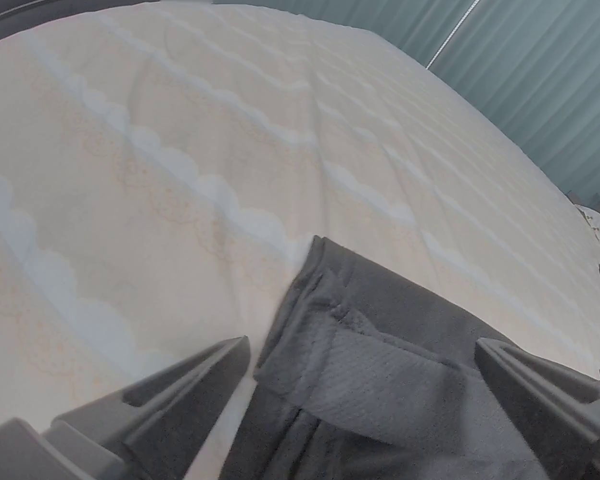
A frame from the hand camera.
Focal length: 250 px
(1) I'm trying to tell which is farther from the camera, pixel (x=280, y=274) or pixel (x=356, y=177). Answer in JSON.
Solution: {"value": "pixel (x=356, y=177)"}
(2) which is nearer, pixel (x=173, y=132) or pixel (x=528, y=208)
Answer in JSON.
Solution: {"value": "pixel (x=173, y=132)"}
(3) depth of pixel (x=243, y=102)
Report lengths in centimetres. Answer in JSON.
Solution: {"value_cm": 17.8}
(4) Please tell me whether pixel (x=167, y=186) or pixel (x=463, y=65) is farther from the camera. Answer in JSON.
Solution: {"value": "pixel (x=463, y=65)"}
